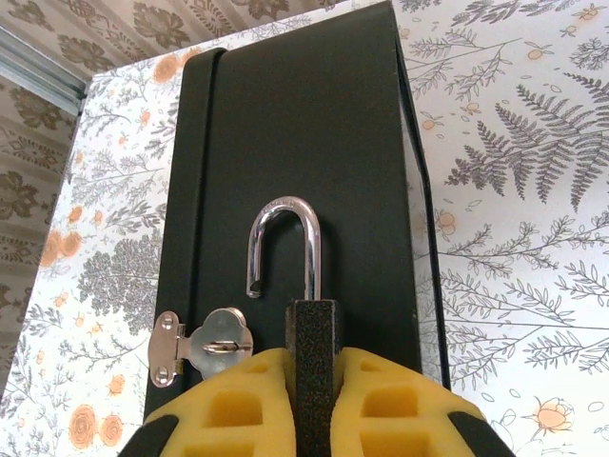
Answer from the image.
Operator: The box at (285, 124) or the open-shackled padlock at (312, 338), farther from camera? Reply in plain English.
Robot: The box.
Operator: Looking at this photo, what's the depth of pixel (115, 340)? Reply in plain English.
Robot: 37 cm or so.
Operator: farther from camera: pixel (509, 38) or pixel (177, 69)? Reply in plain English.
Robot: Pixel (177, 69) is the farther one.
Operator: Which is closer to where the photo was taken from, pixel (18, 20) or pixel (68, 421)? Reply in plain English.
Robot: Pixel (68, 421) is in front.
Operator: Say the depth of pixel (263, 281). Reply in plain English.
Robot: Around 11 cm.
